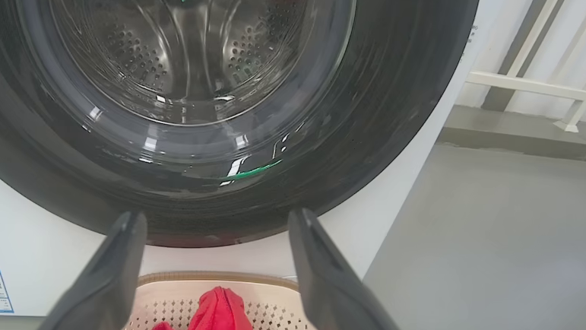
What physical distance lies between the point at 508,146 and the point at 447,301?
36.35 inches

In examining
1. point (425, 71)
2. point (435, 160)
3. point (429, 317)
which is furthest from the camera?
point (435, 160)

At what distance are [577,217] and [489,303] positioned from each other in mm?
534

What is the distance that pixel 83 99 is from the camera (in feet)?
1.145

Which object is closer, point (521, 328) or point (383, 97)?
point (383, 97)

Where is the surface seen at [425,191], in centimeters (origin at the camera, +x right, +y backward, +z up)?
(35.9, -112.0, -7.3)

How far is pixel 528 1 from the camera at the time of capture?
1467 mm

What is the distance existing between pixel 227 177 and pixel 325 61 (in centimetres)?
15.6

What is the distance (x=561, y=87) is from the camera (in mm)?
1602

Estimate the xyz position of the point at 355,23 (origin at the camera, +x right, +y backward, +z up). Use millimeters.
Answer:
(54, -344, 125)

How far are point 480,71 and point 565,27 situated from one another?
32.1 cm

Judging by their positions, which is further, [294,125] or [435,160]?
[435,160]

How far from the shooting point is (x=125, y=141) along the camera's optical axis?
1.224ft

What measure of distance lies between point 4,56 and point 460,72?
448mm

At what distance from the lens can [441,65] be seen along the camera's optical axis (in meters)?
0.364

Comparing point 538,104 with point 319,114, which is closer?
point 319,114

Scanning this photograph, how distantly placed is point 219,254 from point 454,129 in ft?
3.833

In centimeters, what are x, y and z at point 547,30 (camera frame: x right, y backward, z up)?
(93.0, -153.7, 49.8)

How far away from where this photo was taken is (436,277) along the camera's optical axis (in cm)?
82.9

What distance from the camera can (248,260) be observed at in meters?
0.508

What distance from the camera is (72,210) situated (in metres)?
0.363

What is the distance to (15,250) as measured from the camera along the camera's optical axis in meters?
0.414

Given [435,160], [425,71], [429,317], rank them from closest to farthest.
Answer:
1. [425,71]
2. [429,317]
3. [435,160]
